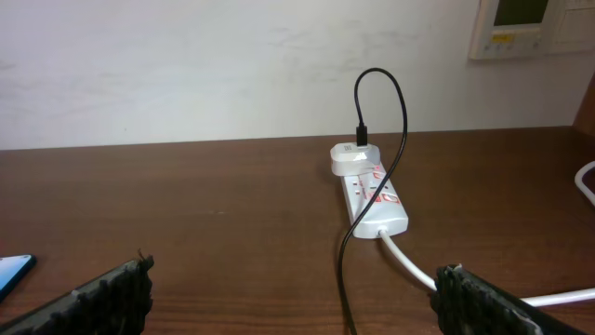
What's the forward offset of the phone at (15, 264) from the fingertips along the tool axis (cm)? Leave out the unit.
19
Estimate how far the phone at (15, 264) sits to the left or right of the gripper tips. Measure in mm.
left by 314
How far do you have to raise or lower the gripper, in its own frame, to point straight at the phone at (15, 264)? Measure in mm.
down by 167
